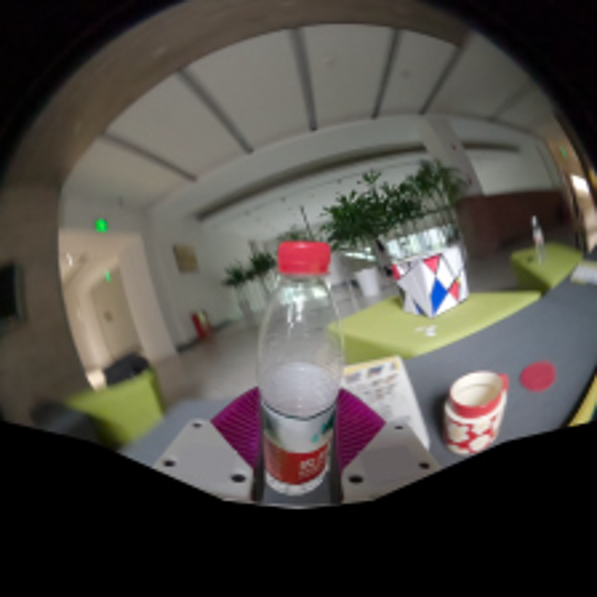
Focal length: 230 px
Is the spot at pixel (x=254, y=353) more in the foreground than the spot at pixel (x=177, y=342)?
Yep.
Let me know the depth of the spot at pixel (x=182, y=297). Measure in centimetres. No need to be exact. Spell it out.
Four hundred fifty-three centimetres.
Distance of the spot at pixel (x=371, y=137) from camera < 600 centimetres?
Yep.
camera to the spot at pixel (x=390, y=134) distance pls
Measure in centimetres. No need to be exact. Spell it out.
Three hundred seventy-seven centimetres.
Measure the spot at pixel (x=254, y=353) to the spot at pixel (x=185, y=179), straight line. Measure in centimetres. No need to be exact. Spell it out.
Three hundred forty-six centimetres.
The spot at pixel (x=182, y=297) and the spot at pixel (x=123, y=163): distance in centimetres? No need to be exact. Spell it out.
Three hundred five centimetres.
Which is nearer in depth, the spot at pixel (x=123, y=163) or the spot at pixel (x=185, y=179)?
The spot at pixel (x=123, y=163).
